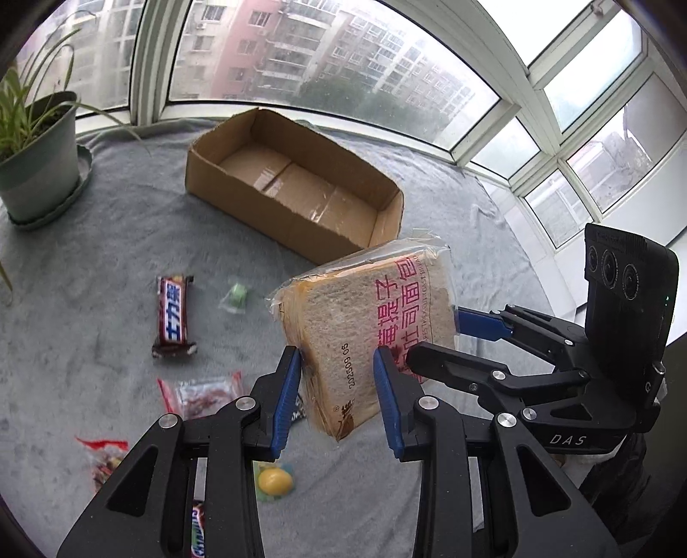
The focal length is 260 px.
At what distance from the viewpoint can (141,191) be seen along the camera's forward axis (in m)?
0.238

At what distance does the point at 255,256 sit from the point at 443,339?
20.9cm

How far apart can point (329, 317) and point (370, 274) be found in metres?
0.027

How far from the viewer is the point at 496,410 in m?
0.086

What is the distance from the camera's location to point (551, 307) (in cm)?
67.2

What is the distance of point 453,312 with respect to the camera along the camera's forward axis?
150 millimetres

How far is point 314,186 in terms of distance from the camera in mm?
368

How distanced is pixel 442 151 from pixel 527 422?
85.9 centimetres

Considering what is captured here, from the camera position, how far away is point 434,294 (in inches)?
5.49

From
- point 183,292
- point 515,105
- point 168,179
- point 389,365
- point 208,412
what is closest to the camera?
point 389,365

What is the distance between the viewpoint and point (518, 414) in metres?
0.073

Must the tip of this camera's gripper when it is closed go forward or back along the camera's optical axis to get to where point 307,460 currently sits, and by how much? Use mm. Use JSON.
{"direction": "forward", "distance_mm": 69}

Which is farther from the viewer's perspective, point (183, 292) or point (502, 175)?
point (502, 175)

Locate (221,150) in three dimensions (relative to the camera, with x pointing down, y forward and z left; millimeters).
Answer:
(-179, 293, 155)

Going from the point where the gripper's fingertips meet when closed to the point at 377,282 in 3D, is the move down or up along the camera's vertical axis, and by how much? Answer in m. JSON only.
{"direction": "up", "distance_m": 0.036}

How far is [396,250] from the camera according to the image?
13.7cm

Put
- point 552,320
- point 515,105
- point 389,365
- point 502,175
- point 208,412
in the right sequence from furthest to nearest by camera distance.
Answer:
point 502,175, point 515,105, point 208,412, point 552,320, point 389,365

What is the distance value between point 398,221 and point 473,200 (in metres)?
0.528

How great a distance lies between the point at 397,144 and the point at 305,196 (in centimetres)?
39.2

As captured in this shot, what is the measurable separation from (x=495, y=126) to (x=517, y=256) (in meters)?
0.423

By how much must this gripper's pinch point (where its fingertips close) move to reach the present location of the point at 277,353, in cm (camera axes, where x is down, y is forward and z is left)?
(2.9, 10.8, 5.7)

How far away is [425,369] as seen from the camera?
0.408 ft

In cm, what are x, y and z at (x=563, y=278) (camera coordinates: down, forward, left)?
(-3.8, 103.0, -120.3)

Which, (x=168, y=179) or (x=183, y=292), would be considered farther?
(x=168, y=179)

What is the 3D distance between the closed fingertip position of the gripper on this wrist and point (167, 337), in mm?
148

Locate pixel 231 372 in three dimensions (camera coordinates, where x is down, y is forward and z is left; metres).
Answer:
(0.076, 0.210, 0.094)

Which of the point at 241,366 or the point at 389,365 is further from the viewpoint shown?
the point at 241,366
